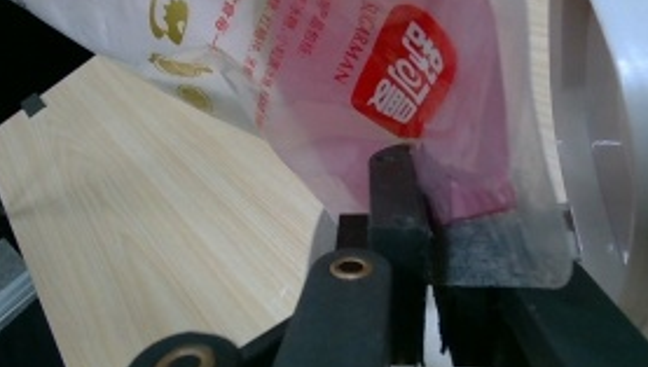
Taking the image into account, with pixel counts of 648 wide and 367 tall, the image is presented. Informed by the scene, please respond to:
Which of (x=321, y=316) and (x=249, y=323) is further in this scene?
(x=249, y=323)

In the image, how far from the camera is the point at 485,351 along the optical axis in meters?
0.077

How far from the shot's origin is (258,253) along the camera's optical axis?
0.320 metres

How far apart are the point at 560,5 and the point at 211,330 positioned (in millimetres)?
251

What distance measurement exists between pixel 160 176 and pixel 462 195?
36.3 cm

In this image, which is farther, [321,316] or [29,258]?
[29,258]

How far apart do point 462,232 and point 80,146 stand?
47.9 cm

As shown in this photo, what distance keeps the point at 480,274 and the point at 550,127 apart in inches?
9.48

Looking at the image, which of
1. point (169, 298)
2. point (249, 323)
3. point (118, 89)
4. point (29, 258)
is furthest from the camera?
point (118, 89)

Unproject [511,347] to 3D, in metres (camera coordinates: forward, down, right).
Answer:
(0.071, 0.023, 0.027)

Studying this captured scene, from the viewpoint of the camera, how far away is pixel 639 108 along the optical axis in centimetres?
6.8

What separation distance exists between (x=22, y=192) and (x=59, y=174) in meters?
0.039

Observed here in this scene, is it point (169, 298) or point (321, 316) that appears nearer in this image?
point (321, 316)

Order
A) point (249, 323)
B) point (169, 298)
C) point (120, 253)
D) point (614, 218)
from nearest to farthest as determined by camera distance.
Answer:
point (614, 218) → point (249, 323) → point (169, 298) → point (120, 253)

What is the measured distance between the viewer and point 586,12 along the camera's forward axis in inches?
4.67

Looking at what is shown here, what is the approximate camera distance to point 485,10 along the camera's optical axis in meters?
0.070

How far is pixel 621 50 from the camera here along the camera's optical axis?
7.1 cm

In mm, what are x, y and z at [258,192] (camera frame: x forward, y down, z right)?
(353, 6, -43)

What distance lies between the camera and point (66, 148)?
0.497 metres

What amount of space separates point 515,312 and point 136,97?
494 millimetres

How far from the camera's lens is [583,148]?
141mm

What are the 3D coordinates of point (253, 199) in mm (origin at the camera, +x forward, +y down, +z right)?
(351, 11, -46)

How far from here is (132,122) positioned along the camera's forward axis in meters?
0.479
